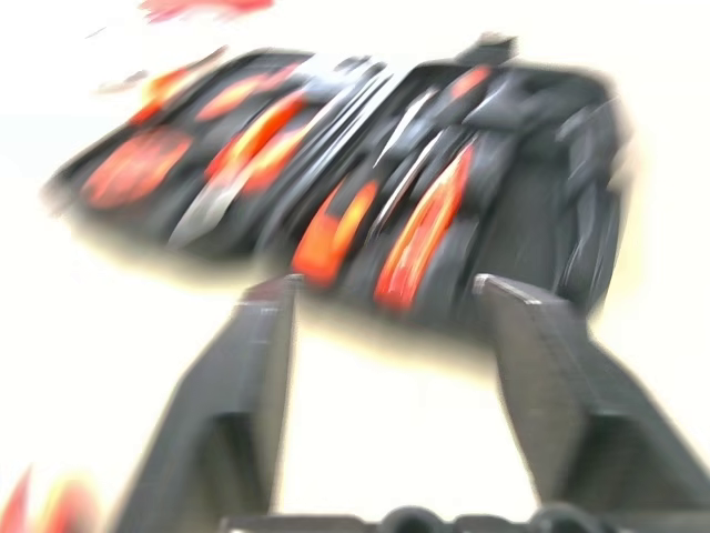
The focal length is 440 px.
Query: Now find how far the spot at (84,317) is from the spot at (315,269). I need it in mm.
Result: 108
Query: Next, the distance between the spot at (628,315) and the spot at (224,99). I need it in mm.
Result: 266
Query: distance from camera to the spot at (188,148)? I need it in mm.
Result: 258
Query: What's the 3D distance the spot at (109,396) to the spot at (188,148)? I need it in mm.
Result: 152
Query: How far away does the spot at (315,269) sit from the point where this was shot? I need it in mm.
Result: 188
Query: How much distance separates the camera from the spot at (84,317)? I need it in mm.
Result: 195
